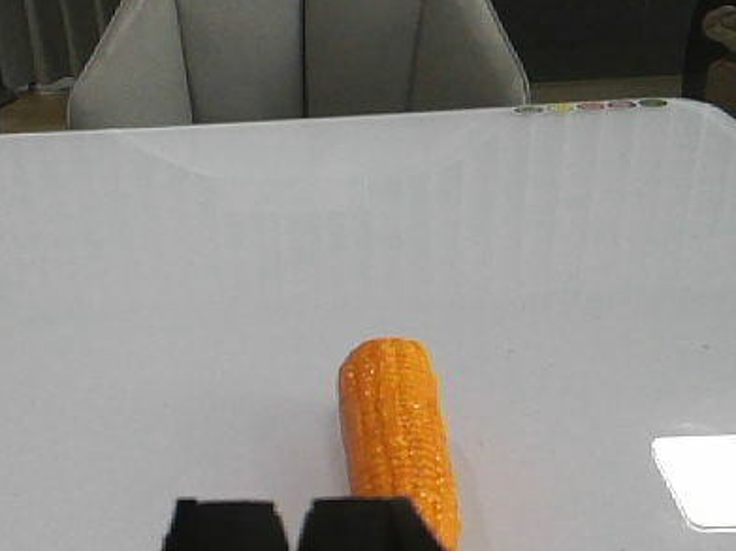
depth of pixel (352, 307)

That's 54.5 cm.

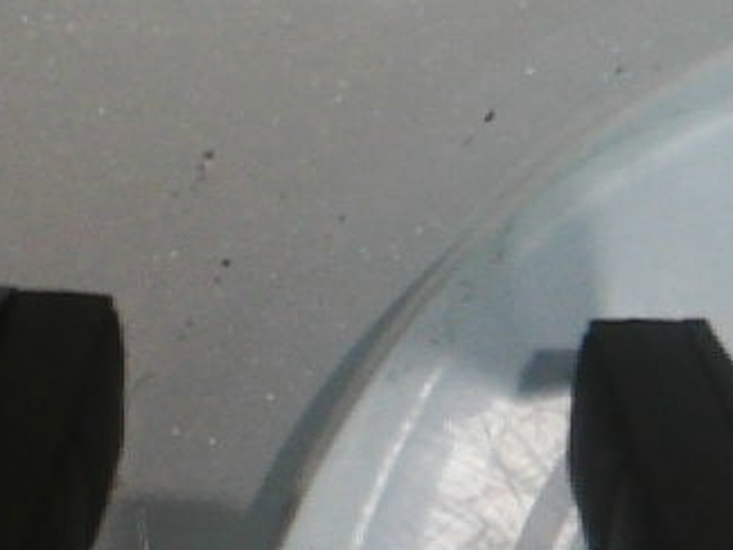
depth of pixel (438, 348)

That's 14.0 cm.

